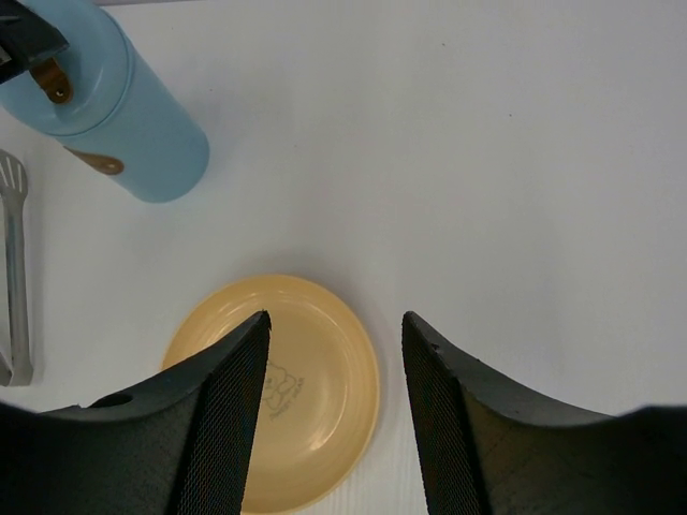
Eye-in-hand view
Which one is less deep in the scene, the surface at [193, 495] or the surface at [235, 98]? surface at [193, 495]
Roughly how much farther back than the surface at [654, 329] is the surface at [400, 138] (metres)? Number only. 0.088
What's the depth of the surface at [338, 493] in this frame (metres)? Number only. 0.350
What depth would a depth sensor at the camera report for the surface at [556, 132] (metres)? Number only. 0.417
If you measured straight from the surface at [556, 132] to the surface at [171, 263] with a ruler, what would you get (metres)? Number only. 0.414
